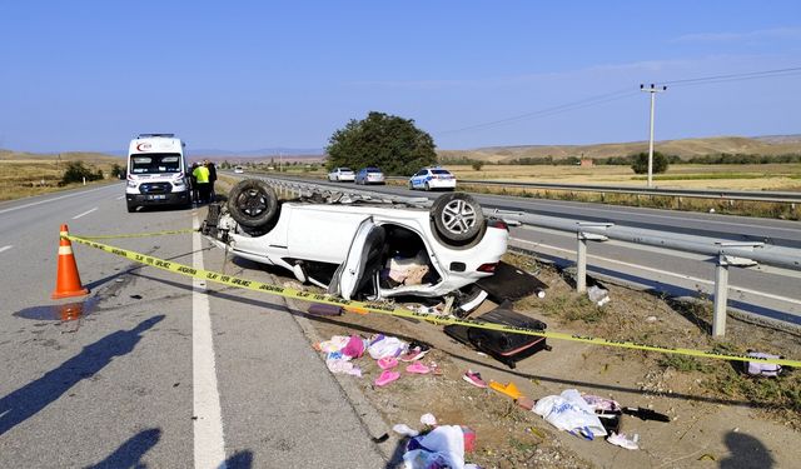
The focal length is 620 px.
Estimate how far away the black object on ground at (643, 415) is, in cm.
452.0
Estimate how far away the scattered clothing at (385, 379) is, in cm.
468.2
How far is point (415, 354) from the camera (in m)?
5.273
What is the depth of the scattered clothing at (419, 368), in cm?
489.1
